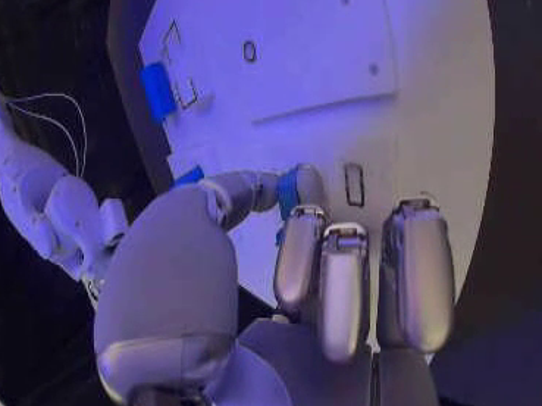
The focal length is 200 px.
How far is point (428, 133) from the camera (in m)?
0.078
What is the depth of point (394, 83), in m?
0.078
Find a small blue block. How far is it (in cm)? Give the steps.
Pixel: (153, 77)
Edges: (150, 64), (166, 115)
Size in pixels = sqrt((166 - 150)**2 + (115 - 64)**2) = 53 px
Real size ~ 6.1 cm
Distance from the camera = focal length * real size / size in pixels = 200 * 6.1 / 53 = 23.0 cm
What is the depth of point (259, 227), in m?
0.212
